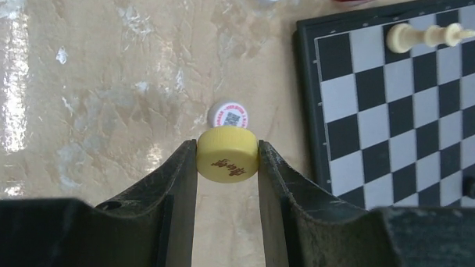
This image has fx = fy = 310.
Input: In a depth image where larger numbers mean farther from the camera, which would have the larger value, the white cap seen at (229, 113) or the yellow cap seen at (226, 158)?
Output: the white cap
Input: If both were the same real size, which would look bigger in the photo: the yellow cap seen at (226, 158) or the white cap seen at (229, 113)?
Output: the yellow cap
